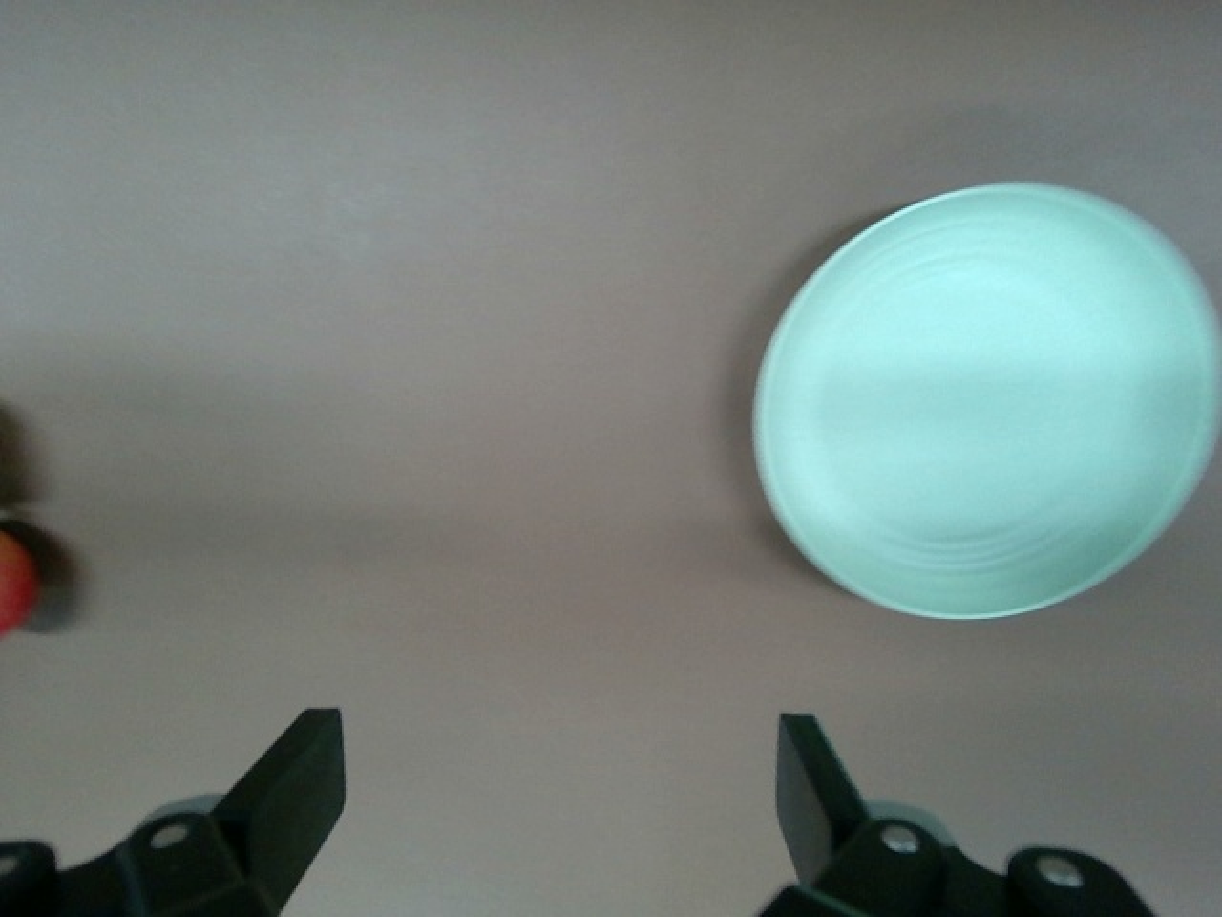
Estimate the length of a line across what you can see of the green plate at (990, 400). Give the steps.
Real span ≈ 22.5 cm
Opposite edges: (987, 186), (987, 618)
Apparent span = 618 - 186 = 432 px
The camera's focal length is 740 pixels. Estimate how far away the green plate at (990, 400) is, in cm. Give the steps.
Depth = focal length × real span / apparent span = 740 × 22.5 / 432 = 38.5 cm
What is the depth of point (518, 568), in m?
0.448
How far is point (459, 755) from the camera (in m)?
0.483
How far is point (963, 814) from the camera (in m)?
0.449
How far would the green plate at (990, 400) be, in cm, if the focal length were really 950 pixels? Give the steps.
Depth = focal length × real span / apparent span = 950 × 22.5 / 432 = 49.5 cm
